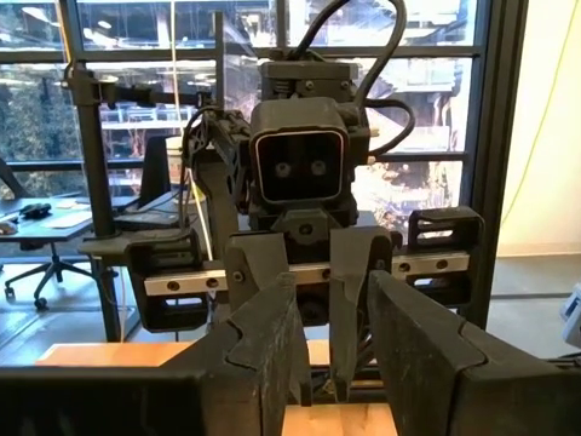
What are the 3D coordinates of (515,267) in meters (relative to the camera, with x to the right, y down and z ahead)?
(1.788, 0.390, 3.054)

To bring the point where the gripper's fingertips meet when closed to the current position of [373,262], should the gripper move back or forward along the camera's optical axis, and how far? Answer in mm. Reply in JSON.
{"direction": "forward", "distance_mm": 82}

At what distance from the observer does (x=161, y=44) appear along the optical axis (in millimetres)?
3051

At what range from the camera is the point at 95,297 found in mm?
2974

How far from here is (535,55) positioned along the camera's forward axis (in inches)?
108.28

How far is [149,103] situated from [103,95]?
0.572 ft

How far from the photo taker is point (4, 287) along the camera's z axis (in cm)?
314.7

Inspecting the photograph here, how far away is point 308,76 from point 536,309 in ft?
9.030

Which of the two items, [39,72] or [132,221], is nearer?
[132,221]

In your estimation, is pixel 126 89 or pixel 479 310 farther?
pixel 126 89

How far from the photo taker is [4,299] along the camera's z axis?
9.808ft

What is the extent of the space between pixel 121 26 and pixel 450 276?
137.13 inches

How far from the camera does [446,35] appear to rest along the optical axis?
2878mm

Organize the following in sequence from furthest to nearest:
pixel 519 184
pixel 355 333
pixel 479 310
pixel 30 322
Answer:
pixel 519 184 → pixel 30 322 → pixel 479 310 → pixel 355 333

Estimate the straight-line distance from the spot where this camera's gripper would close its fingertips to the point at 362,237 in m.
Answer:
0.083

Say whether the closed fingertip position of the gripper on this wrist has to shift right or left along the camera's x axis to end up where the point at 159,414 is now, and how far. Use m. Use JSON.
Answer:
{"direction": "left", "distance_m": 0.025}

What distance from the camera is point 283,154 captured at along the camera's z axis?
19.9cm

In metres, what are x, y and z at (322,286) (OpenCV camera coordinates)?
(0.017, 0.036, 0.209)

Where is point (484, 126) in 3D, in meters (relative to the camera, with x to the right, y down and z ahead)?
(0.267, -0.126, 0.531)

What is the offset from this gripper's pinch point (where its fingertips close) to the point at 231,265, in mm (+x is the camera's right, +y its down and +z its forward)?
(-41, 3, 81)

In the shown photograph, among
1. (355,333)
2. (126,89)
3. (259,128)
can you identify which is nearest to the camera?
(355,333)

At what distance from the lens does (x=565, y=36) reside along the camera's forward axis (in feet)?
8.893

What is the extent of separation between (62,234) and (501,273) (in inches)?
115.23

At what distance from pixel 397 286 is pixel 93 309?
122.52 inches

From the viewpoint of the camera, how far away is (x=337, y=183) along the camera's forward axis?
21.3 cm

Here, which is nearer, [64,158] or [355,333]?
[355,333]

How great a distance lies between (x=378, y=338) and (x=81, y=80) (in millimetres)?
1011
